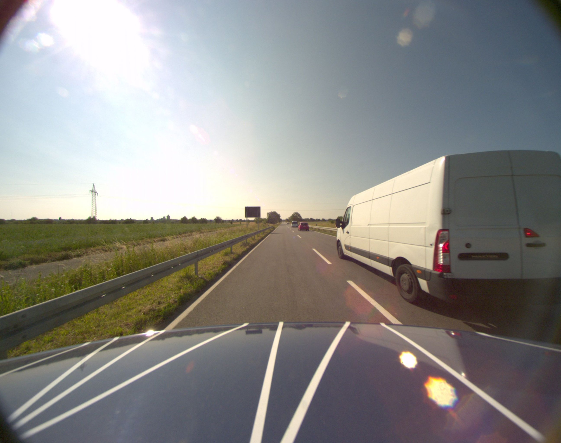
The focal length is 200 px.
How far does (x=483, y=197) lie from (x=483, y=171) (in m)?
0.30

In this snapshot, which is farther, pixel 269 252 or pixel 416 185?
pixel 269 252

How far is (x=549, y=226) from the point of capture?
1.59m

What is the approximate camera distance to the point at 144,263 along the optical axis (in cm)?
636

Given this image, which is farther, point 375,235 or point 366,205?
point 366,205

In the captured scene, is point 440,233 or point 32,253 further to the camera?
point 32,253

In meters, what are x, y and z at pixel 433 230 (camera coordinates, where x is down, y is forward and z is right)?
(0.10, 2.86, 2.20)

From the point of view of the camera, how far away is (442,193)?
2758mm

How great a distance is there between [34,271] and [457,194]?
12.3 meters

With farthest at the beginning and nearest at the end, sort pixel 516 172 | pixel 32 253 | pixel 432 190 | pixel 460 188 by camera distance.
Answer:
pixel 32 253 → pixel 432 190 → pixel 460 188 → pixel 516 172

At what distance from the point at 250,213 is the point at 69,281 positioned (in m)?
26.9

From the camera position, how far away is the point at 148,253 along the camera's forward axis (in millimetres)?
6561

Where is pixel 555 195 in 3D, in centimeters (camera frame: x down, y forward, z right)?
(-23, 159, 221)

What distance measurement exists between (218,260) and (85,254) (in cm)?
678

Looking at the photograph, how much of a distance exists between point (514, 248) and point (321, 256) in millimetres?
7541

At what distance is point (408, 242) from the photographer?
3.38m

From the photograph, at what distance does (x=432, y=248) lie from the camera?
2.81m

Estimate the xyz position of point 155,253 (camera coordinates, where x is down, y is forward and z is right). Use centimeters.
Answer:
(108, 705, -452)

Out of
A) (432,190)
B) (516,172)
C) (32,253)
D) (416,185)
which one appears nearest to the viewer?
(516,172)

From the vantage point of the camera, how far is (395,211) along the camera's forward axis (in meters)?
3.91

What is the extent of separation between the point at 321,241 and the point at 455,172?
13.3 m

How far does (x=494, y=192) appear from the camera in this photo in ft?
6.81

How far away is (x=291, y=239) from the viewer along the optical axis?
18.7 m
